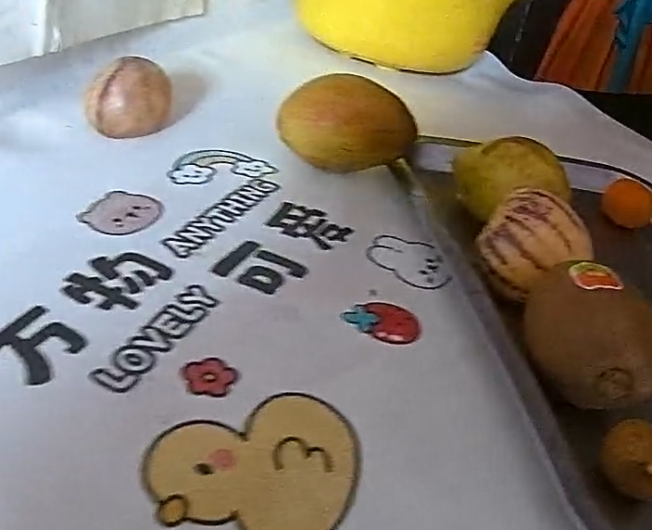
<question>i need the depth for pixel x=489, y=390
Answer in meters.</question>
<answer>0.249 meters.</answer>
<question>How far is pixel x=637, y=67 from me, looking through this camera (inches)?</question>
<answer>46.1 inches.</answer>
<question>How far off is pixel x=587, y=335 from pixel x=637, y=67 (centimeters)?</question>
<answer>114.1 centimeters.</answer>
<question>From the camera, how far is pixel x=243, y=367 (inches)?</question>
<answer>9.1 inches.</answer>
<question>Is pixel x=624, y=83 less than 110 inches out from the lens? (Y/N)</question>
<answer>Y.</answer>
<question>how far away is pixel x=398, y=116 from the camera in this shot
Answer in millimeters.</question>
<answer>353 millimeters.</answer>
